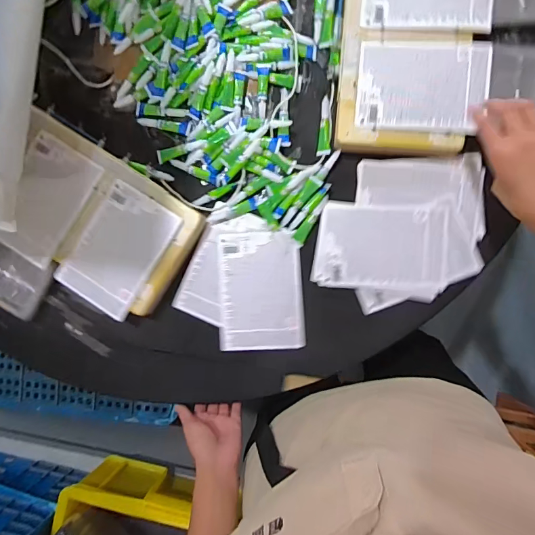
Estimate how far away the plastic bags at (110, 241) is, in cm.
55.5
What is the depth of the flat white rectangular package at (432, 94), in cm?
52.3
